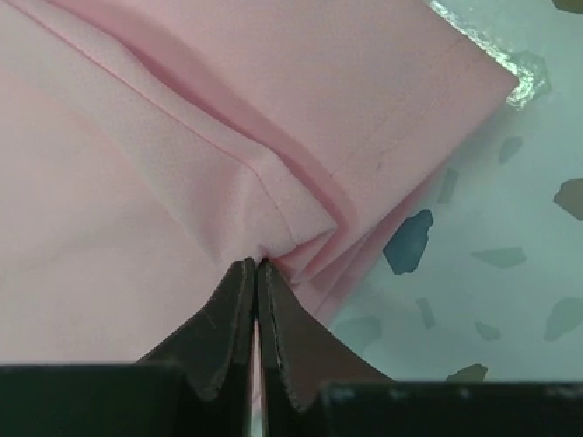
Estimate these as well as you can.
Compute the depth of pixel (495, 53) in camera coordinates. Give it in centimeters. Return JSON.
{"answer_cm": 15.0}
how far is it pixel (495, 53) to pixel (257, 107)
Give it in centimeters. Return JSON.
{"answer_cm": 6.7}
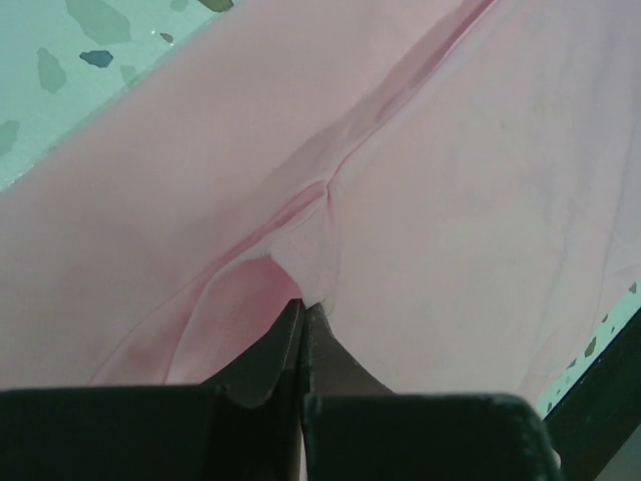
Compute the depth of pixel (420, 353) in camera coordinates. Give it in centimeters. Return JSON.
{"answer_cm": 25.5}
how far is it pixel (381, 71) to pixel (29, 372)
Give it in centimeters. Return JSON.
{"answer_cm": 21.5}
